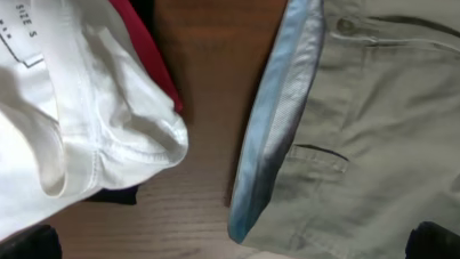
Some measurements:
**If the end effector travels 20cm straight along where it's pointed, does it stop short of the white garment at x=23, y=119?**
no

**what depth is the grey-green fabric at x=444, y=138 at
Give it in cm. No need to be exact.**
The grey-green fabric sits about 35cm away.

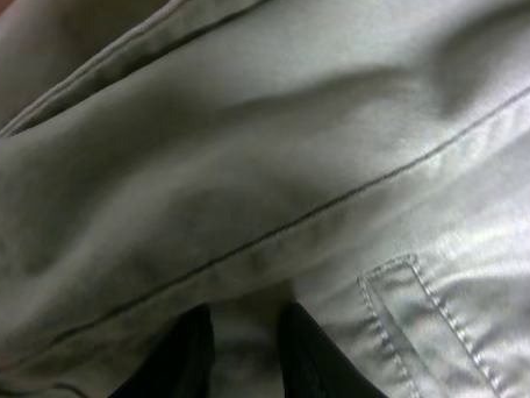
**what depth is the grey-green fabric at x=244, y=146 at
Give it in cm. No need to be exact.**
The grey-green fabric sits about 9cm away.

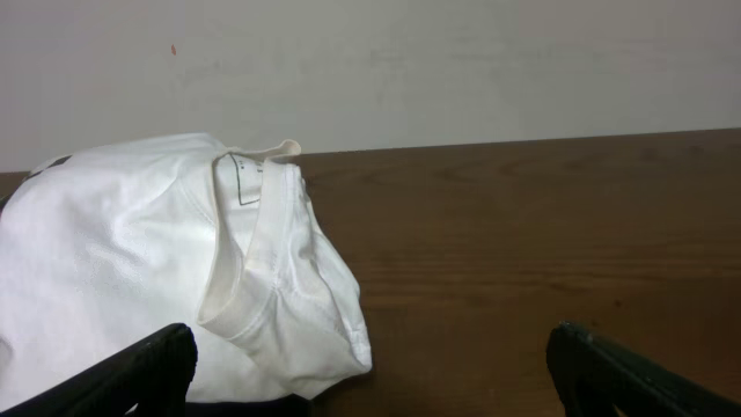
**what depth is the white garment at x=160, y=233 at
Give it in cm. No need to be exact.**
The white garment sits about 20cm away.

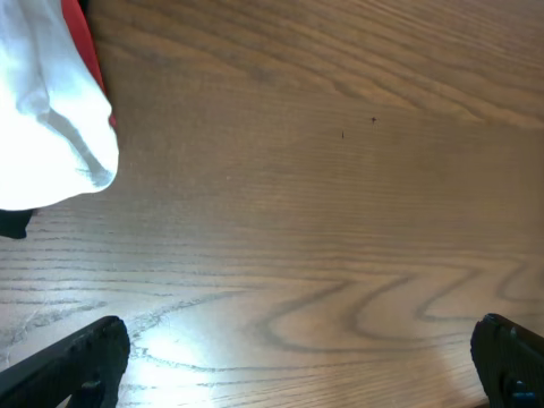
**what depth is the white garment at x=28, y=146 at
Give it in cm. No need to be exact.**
The white garment at x=28, y=146 sits about 17cm away.

